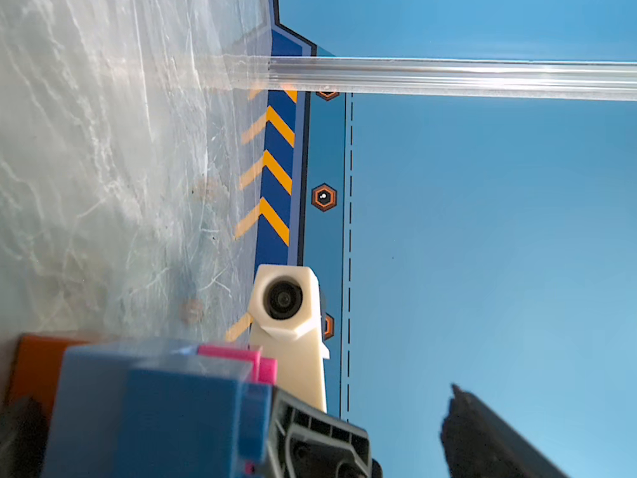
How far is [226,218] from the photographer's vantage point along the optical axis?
1.224ft

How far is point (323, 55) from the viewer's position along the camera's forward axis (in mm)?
751

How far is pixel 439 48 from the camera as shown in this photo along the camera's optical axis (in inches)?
28.79

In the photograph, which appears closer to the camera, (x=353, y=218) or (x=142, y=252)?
(x=142, y=252)

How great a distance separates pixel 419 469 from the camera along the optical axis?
69.0cm

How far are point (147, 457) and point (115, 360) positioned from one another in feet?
0.056

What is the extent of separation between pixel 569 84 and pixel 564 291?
322mm

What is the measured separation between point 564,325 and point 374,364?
294 millimetres

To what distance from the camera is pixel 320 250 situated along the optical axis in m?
0.729

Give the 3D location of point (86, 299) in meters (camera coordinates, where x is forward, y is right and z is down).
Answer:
(0.131, -0.075, 0.018)

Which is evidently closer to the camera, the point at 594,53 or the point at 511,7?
the point at 511,7

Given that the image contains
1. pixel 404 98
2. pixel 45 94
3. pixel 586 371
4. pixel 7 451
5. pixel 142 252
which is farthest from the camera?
pixel 404 98

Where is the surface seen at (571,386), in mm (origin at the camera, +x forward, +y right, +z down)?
(728, 357, 193)

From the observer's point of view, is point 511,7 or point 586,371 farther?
point 586,371

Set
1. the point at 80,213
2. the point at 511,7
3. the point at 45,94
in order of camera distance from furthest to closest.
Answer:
1. the point at 511,7
2. the point at 80,213
3. the point at 45,94

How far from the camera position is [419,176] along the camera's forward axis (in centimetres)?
76.9

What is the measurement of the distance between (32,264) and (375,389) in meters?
0.649

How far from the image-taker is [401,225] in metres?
0.750

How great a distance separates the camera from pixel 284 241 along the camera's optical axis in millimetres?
727

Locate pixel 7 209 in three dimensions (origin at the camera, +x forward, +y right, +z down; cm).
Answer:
(8.8, -7.2, -0.6)

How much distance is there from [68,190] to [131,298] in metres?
0.067

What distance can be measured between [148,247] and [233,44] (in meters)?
0.230

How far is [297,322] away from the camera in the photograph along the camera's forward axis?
225 millimetres
